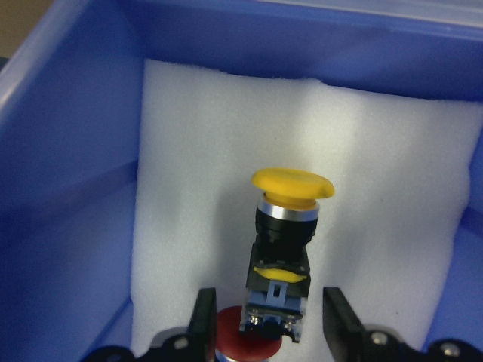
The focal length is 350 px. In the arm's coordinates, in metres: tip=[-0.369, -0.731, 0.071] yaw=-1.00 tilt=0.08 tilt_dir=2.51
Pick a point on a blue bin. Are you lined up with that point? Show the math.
Blue bin: at (71, 84)
Spot straight below the gripper: (268, 306)
Gap right in the image ≈ -0.068 m
Gap up in the image ≈ 0.098 m
Image right, in the arm's axes = (cos(yaw), sin(yaw)) = (cos(-1.00), sin(-1.00)) = (0.540, -0.841)
Image up, in the arm's axes = (-sin(yaw), cos(yaw)) = (0.841, 0.540)
Move = gap right × image right + gap up × image up = -0.068 × (0.540, -0.841) + 0.098 × (0.841, 0.540) = (0.046, 0.110) m
New position = tip + move = (-0.369, -0.731) + (0.046, 0.110) = (-0.323, -0.621) m
Distance to move = √(0.046² + 0.110²) = 0.119 m
Lined up (within 0.02 m)? 0.119 ≥ 0.02, so no
